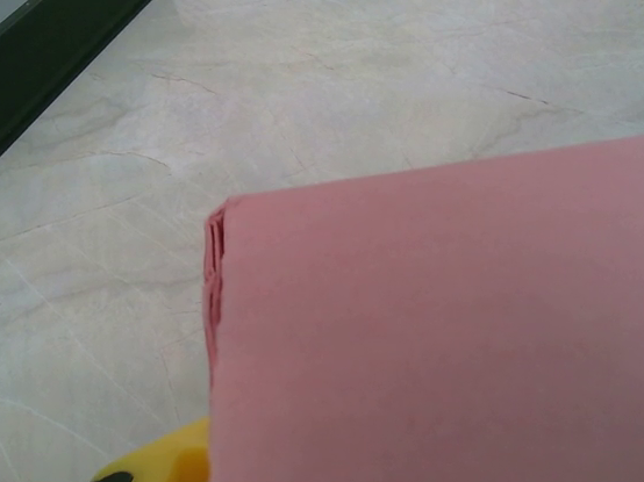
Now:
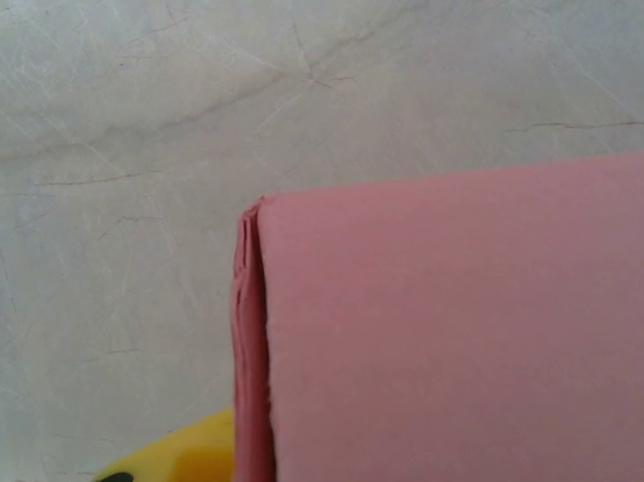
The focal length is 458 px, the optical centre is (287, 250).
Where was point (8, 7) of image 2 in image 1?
[170, 174]
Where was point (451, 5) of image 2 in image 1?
[541, 127]
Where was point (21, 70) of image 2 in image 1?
[181, 215]
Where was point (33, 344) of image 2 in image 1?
hidden
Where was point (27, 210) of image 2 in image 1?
[188, 325]
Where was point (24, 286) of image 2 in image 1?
[187, 394]
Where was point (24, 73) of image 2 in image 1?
[183, 218]
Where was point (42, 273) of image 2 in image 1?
[203, 381]
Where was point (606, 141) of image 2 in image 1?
out of view
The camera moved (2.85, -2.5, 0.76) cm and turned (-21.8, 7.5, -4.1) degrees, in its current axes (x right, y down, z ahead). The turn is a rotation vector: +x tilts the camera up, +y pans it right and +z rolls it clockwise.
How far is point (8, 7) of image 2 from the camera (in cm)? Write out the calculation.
Same point in image 1: (170, 174)
Lens distortion: small
With the camera's turn undone = (170, 174) rotated by (21.8, -7.5, 4.1) degrees = (92, -50)
Shift in x = 92 - 8 = 84 px
Pixels from centre = 92 - 287 = -195 px
Depth = (focal length · move right - pixels from centre · move ahead) / shift = (458 · 2.85 - (-195) · 0.76) / 84 = (1305.3 - (-148.2)) / 84 = 1453.5 / 84 = 17.3 cm
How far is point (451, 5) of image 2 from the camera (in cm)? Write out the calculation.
Same point in image 1: (541, 127)
Lens distortion: small
With the camera's turn undone = (541, 127) rotated by (21.8, -7.5, 4.1) degrees = (521, -54)
Shift in x = 521 - 451 = 70 px
Pixels from centre = 521 - 287 = 234 px
Depth = (focal length · move right - pixels from centre · move ahead) / shift = (458 · 2.85 - 234 · 0.76) / 70 = (1305.3 - 177.84) / 70 = 1127.46 / 70 = 16.1 cm
